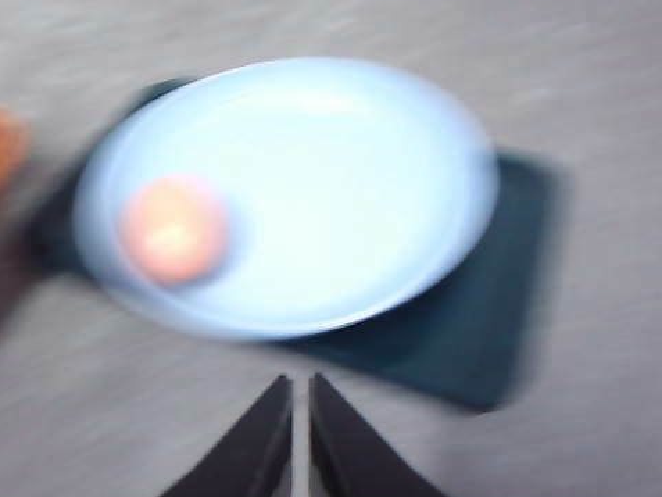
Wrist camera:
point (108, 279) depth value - 12.1 inches
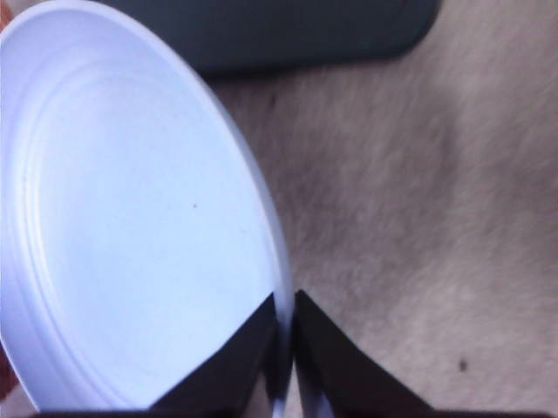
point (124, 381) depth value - 7.6 inches
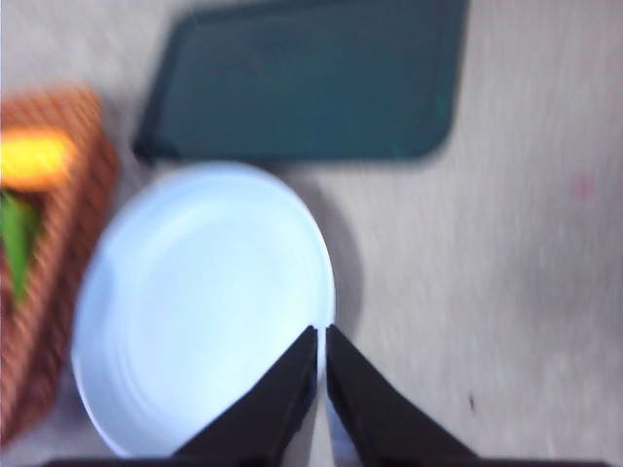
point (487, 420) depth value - 9.0 inches
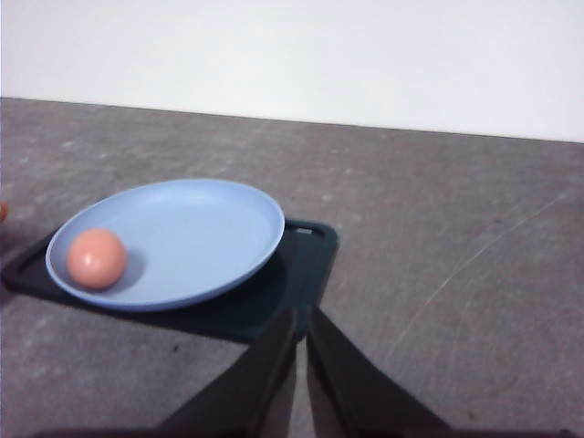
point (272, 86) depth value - 28.3 inches
